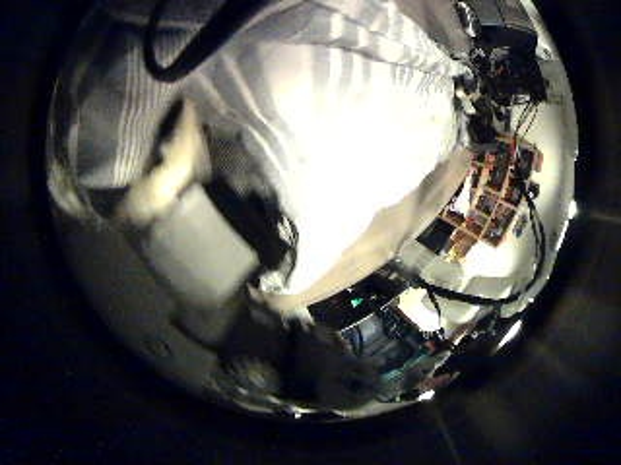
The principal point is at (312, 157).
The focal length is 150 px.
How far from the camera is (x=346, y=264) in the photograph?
22.6 centimetres

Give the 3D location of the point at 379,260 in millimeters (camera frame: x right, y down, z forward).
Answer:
(159, 248, 285)

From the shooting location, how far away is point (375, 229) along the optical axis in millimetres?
226

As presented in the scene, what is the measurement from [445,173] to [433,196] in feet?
0.25

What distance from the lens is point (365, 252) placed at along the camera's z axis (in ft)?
0.79

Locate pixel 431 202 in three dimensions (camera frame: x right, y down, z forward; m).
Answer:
(0.326, 0.125, 0.321)

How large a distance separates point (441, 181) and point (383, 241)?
9.51 inches

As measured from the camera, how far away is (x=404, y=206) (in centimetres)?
24.8

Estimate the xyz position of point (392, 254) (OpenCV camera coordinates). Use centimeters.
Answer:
(21.3, 26.0, 31.2)

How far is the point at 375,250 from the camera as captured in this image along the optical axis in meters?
0.26

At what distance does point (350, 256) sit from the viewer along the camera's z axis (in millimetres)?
221

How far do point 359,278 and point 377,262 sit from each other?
5.6 centimetres

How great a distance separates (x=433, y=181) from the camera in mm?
286

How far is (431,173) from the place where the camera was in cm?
26.8

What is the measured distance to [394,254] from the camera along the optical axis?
319 millimetres
